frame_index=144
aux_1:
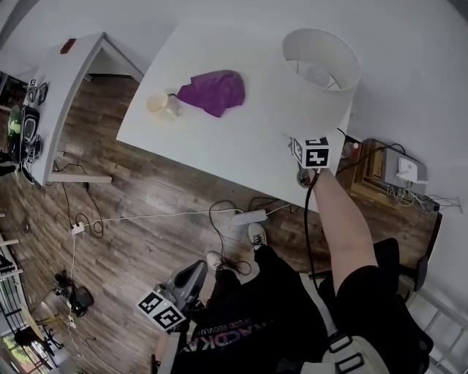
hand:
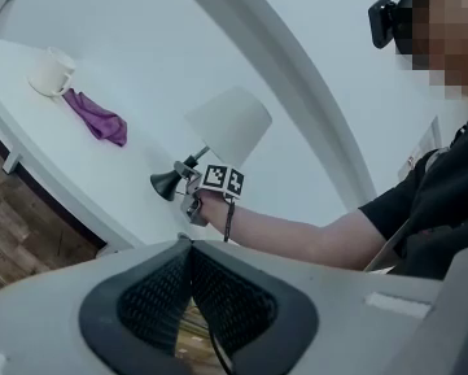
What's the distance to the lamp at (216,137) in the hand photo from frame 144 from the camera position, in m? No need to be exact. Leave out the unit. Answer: 0.44
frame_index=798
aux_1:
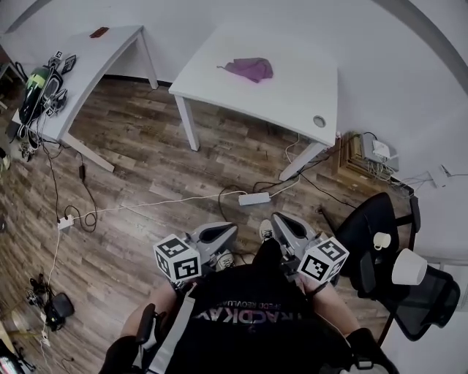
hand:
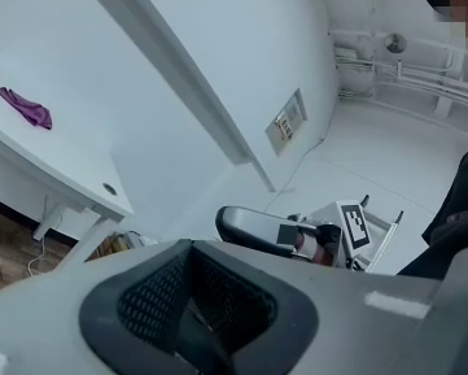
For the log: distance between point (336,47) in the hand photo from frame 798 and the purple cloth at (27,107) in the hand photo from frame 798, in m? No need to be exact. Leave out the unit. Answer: 2.57
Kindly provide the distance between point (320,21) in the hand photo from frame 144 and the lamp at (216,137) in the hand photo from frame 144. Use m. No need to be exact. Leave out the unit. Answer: 0.69
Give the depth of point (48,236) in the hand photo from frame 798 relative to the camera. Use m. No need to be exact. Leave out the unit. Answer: 0.92
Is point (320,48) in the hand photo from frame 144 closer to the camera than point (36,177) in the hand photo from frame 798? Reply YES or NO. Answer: NO
